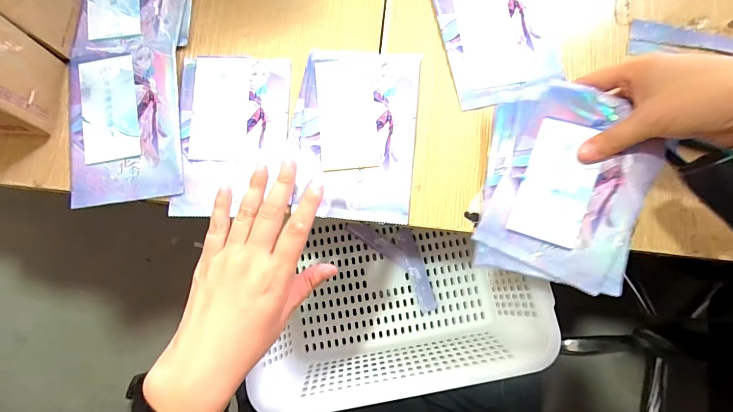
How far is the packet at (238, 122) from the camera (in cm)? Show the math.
Edges: (248, 57), (231, 215)
Physical span ≈ 17.1 cm
Apparent span = √((248 - 231)² + (215 - 57)²) = 159 px
Focal length ≈ 350 px
Distance from the camera = focal length × physical span / apparent span = 350 × 17.1 / 159 = 37.6 cm
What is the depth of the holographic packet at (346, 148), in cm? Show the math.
Edges: (356, 52), (357, 221)
Physical span ≈ 17.9 cm
Apparent span = √((357 - 356)² + (221 - 52)²) = 169 px
Distance from the camera = focal length × physical span / apparent span = 350 × 17.9 / 169 = 37.1 cm
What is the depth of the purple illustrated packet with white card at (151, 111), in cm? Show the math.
Edges: (138, 44), (138, 200)
Physical span ≈ 16.6 cm
Apparent span = 200 - 44 = 156 px
Distance from the camera = focal length × physical span / apparent span = 350 × 16.6 / 156 = 37.2 cm
